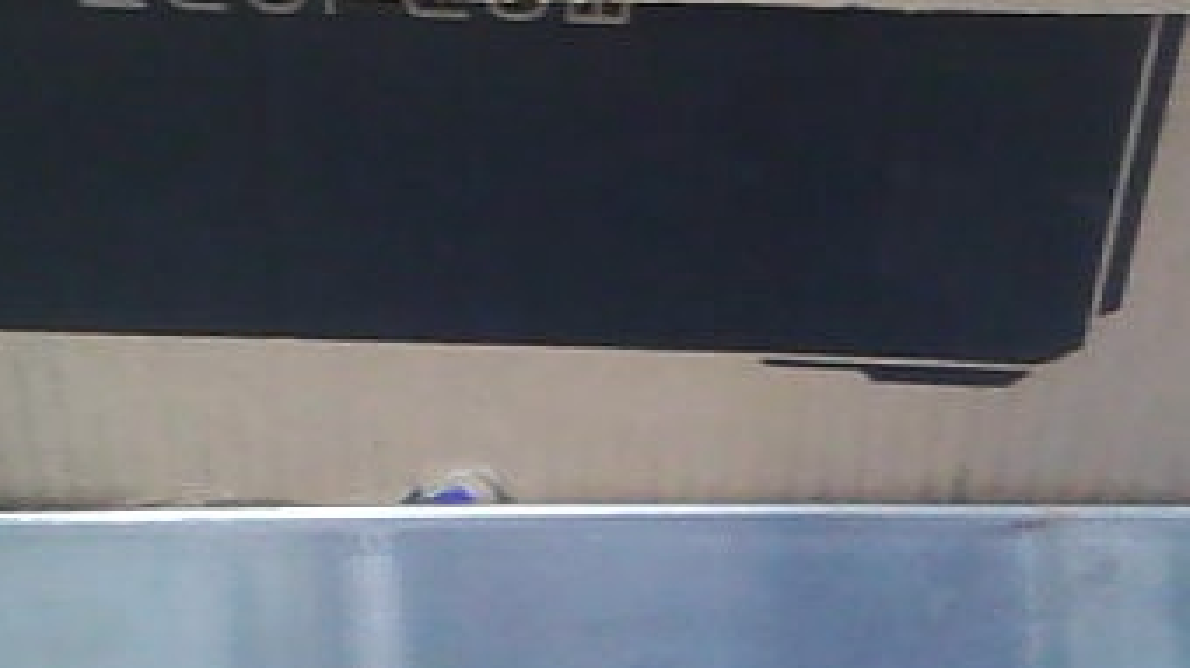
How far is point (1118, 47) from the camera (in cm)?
26.5
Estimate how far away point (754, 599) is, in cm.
32.2
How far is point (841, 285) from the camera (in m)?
0.289
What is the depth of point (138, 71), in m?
0.269
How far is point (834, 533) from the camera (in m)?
0.314
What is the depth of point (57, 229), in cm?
28.3
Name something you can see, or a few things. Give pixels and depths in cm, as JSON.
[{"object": "metal shelf front rail", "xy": [229, 659], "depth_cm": 33.0}]
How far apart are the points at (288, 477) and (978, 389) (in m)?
0.125
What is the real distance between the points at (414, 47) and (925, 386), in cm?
10.8
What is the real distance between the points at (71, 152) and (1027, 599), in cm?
18.9
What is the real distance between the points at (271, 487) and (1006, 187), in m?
0.143
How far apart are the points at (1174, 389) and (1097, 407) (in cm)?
1.4
